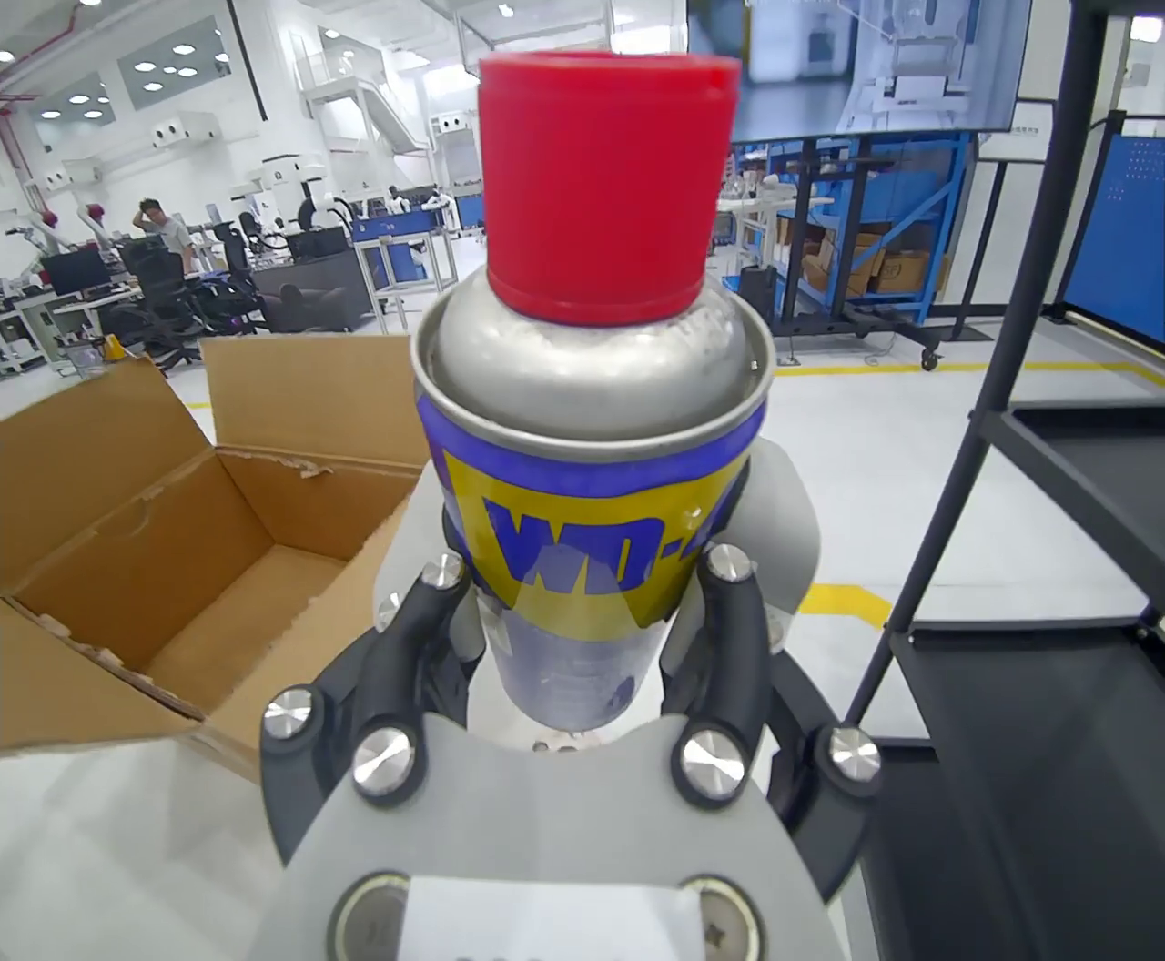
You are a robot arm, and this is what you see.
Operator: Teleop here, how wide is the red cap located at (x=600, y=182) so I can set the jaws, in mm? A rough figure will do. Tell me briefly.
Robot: That'd be about 31 millimeters.
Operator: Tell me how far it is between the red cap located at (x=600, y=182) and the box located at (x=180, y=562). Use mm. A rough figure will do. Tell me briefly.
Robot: 621 millimeters
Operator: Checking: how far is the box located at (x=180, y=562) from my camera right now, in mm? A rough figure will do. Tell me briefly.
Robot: Close to 474 millimeters.
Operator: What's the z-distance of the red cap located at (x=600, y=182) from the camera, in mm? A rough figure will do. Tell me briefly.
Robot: Roughly 51 millimeters from the viewpoint.
